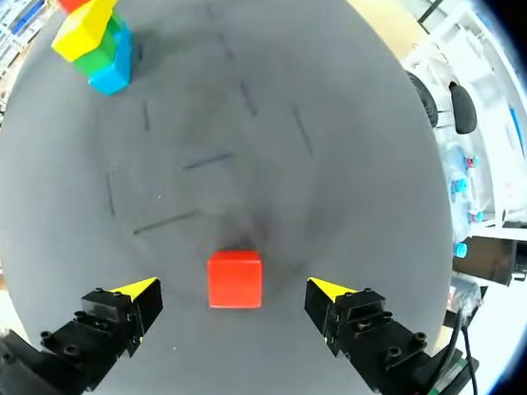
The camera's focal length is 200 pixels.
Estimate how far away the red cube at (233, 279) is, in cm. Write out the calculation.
Real size ≈ 3.1 cm
Opposite edges: (208, 279), (262, 279)
Apparent size = 262 - 208 = 54 px
Distance = focal length · real size / apparent size = 200 · 3.1 / 54 = 11.5 cm
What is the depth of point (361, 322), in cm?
5.7
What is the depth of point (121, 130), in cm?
14.1
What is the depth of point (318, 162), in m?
0.138
